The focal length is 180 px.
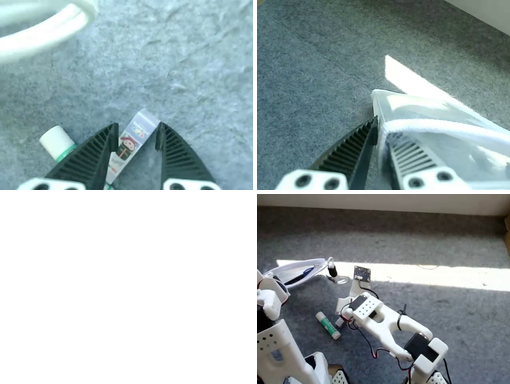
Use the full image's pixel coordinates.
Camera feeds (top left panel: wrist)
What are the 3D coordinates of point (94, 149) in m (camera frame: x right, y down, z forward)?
(-0.020, 0.030, 0.100)

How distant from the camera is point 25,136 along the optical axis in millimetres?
177

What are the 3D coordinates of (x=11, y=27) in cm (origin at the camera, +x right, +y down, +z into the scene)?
(-11.2, -6.3, 16.5)

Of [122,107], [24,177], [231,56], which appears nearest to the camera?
[231,56]

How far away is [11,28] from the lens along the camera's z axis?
165 millimetres

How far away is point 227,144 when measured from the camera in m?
0.117

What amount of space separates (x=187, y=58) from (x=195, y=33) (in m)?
0.016

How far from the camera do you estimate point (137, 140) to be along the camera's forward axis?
0.387ft

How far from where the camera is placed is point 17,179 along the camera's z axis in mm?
190

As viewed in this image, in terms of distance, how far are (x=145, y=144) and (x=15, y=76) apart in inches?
5.39

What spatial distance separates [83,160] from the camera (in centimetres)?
9.0

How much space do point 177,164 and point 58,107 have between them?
115 millimetres

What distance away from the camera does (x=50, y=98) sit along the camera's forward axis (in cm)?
15.9

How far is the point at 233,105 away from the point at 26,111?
175 millimetres

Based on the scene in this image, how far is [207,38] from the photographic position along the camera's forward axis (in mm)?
112

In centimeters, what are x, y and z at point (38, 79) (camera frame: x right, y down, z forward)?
(-8.4, -1.4, 16.1)

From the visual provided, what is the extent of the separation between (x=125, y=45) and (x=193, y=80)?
0.054 meters

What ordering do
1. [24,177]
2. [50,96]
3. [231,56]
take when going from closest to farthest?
1. [231,56]
2. [50,96]
3. [24,177]

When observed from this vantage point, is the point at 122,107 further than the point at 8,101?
No

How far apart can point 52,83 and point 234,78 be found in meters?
0.140

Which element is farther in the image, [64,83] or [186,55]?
[64,83]

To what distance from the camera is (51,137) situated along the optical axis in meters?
0.144

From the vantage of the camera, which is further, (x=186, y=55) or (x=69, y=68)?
(x=69, y=68)
